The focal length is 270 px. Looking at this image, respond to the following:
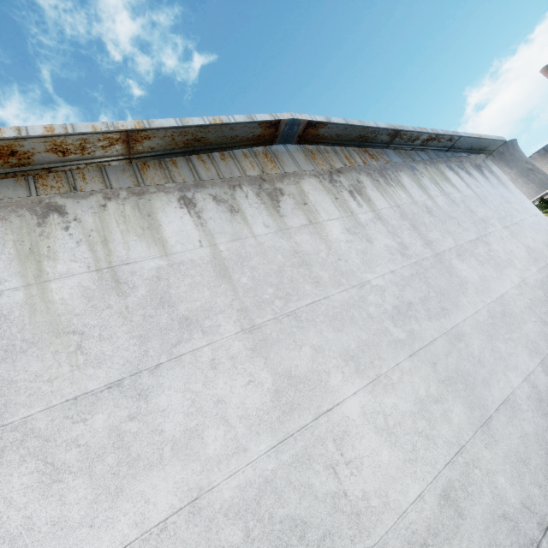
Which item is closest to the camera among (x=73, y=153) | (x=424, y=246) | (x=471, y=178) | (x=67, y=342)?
(x=67, y=342)

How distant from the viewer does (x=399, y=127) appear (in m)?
7.02

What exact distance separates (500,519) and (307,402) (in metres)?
2.94

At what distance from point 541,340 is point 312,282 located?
5.17m

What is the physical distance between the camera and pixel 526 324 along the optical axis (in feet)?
18.7

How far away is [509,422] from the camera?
4.34 m

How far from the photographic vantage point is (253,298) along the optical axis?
12.9ft

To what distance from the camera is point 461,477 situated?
3646mm

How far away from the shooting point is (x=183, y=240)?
4027mm

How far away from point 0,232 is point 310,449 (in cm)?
448

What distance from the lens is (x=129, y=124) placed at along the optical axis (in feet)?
13.0

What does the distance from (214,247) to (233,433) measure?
248 cm

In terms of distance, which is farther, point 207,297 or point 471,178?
point 471,178

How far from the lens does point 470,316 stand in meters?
5.28

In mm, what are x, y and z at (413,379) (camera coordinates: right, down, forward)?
(2122, 1603, 4152)

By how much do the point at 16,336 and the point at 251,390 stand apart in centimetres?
255

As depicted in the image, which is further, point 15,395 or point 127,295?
point 127,295

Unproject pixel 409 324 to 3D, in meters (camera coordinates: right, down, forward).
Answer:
(2.31, 0.87, 4.66)

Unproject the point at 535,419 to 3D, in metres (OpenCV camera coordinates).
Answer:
(4.34, 2.42, 4.55)

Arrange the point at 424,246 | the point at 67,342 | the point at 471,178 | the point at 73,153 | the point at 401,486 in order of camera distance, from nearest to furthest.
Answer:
the point at 67,342 → the point at 401,486 → the point at 73,153 → the point at 424,246 → the point at 471,178

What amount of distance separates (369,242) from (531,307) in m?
4.14

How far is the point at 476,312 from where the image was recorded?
5395mm

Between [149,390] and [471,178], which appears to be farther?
[471,178]
